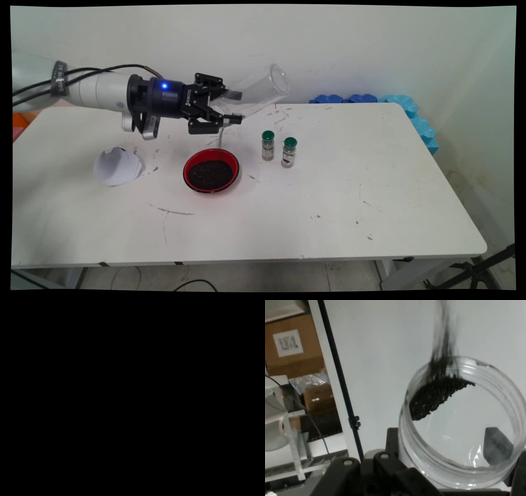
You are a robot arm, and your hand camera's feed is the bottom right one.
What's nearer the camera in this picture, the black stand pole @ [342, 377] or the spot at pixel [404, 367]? black stand pole @ [342, 377]
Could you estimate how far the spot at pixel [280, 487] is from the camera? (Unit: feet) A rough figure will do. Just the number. 10
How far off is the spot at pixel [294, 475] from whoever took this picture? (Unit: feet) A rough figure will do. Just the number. 10
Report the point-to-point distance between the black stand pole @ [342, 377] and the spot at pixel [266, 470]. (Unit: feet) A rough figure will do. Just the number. 9
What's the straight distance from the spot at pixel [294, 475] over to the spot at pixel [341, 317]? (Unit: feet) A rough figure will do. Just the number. 8
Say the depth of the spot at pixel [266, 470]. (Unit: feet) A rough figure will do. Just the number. 10
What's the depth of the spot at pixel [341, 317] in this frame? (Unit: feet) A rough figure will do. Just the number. 3
